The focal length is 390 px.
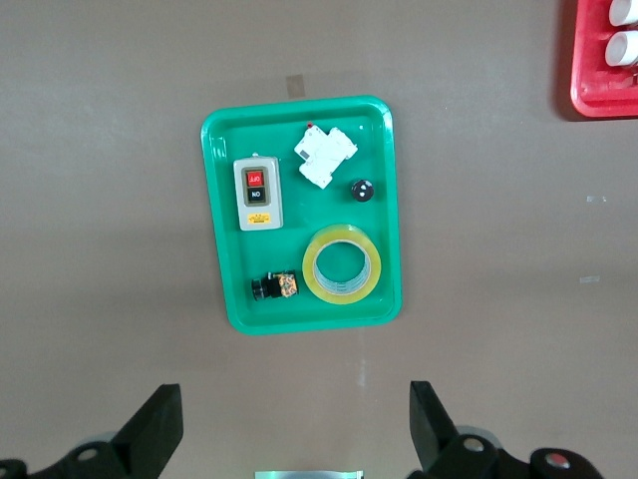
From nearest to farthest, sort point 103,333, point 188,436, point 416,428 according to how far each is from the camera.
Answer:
point 416,428 → point 103,333 → point 188,436

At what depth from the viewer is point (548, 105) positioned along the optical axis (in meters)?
0.548

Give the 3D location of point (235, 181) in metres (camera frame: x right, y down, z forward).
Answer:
(-0.116, -0.084, 0.518)

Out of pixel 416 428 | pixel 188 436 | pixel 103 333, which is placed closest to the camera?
pixel 416 428

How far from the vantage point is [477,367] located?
2.093 ft

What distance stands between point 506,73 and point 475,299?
337 millimetres

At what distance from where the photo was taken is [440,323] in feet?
2.037

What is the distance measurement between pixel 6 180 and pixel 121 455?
0.636 metres

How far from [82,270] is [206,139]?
29.4 cm

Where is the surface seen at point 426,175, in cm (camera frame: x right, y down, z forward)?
(15.3, -10.1, 56.9)

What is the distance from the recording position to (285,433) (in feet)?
2.180

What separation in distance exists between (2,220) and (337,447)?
0.651m

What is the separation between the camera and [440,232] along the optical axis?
588mm

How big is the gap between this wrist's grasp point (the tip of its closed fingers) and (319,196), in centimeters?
43.1

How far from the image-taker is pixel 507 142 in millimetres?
559

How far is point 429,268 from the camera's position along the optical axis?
0.601 m

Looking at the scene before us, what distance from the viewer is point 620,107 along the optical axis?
1.754ft

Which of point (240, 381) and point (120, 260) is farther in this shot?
point (240, 381)

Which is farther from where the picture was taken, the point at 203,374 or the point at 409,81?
the point at 203,374

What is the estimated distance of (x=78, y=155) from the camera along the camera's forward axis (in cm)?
56.1

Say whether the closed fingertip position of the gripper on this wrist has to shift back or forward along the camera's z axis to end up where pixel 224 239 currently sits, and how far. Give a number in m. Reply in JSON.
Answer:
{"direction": "forward", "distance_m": 0.393}

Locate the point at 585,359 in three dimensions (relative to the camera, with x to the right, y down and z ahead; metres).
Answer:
(0.437, 0.192, 0.635)

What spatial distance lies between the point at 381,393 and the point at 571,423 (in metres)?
0.337

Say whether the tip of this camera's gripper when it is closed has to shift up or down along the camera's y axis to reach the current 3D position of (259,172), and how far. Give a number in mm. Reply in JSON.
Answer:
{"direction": "up", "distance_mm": 158}

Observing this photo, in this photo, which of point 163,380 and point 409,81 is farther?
point 163,380

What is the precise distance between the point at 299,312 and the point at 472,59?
1.463 ft

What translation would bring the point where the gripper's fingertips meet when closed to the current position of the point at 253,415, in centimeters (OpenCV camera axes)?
(-10.6, 23.1, 49.2)
